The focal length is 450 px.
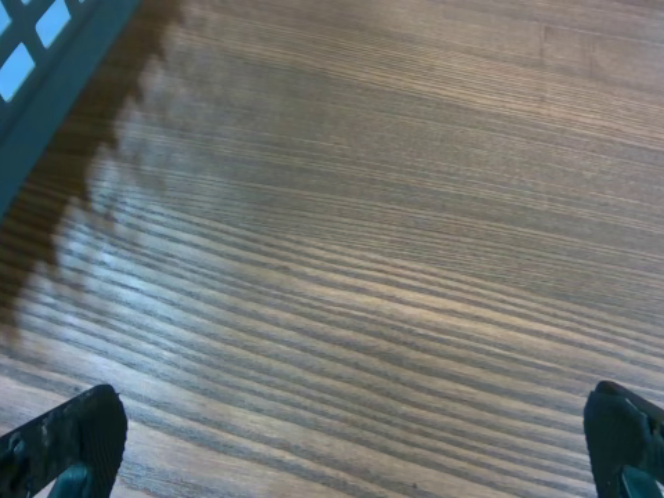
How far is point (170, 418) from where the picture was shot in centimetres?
18.8

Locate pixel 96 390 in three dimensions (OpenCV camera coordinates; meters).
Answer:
(-0.045, 0.027, 0.089)

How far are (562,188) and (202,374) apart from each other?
21.5cm

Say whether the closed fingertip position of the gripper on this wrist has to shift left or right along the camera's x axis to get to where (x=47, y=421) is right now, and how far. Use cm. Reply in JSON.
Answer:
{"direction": "left", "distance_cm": 5.2}

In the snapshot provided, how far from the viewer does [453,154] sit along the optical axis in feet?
0.85

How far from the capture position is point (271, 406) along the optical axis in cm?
19.2

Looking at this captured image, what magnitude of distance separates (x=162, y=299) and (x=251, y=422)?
70mm

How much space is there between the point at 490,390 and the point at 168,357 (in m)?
0.14

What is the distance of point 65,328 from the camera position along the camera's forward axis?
20.4cm

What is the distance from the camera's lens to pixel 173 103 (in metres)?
0.27

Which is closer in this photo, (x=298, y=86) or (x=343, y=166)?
(x=343, y=166)

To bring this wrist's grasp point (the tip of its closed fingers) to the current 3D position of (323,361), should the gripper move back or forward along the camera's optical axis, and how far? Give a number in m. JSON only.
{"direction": "forward", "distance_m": 0.106}

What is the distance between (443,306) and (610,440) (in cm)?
13.5

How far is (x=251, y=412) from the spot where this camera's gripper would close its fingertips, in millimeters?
108

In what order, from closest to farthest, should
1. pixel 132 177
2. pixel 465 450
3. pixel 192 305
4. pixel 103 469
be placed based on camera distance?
1. pixel 103 469
2. pixel 465 450
3. pixel 192 305
4. pixel 132 177

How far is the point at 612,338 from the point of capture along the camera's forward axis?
210 millimetres

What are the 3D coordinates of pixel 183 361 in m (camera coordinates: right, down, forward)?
(-0.064, 0.049, 0.199)

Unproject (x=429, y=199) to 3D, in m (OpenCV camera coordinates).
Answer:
(0.054, -0.027, 0.243)

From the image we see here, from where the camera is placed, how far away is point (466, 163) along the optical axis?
25.6cm

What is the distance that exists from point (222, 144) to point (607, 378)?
0.23 m

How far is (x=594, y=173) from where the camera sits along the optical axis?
25.7cm

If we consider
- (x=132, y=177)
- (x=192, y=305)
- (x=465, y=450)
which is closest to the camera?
(x=465, y=450)

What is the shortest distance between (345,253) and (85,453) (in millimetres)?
156

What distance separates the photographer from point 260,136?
0.26 m

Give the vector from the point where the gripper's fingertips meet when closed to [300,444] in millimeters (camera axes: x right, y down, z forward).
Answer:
(-17, 47, 90)

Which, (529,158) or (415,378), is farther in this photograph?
(529,158)
